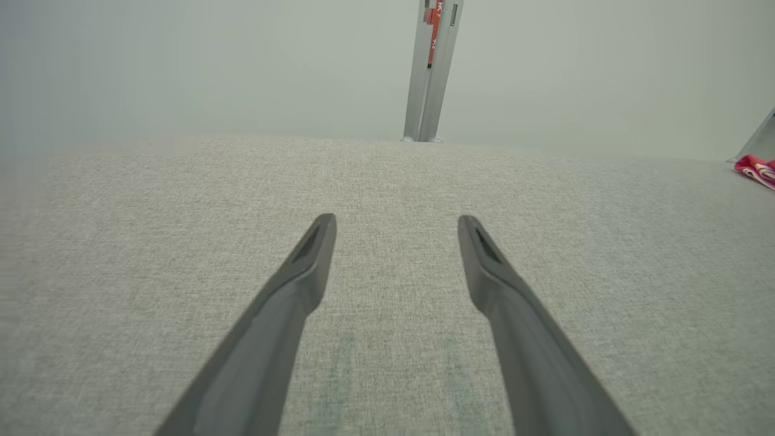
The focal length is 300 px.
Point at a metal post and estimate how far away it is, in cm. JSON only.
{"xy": [430, 72], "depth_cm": 59.8}
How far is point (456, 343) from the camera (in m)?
0.143
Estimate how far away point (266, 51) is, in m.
0.533
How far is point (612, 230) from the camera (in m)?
0.226
